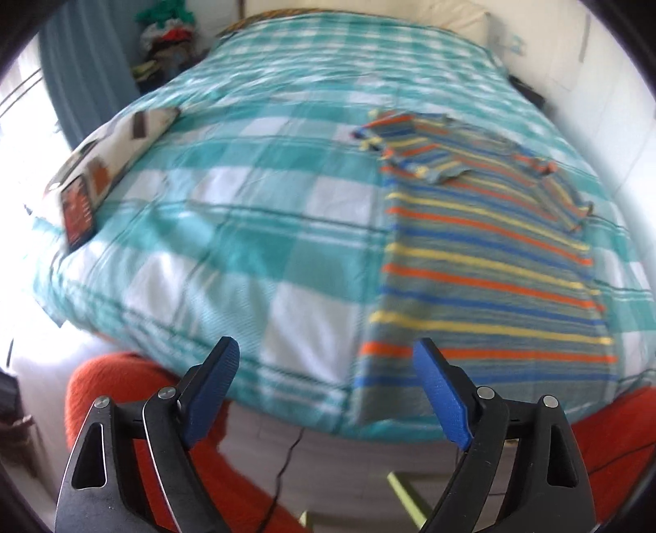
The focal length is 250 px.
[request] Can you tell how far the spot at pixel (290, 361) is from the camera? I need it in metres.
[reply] 0.193m.
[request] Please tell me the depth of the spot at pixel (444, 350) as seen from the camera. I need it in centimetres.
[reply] 19.1cm.
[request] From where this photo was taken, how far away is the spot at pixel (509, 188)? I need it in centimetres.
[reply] 30.7cm.
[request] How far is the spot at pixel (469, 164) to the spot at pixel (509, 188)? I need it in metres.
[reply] 0.077m.
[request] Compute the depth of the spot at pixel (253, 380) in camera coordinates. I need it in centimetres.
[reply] 19.0cm.
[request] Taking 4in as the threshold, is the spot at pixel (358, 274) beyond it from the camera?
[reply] Yes.
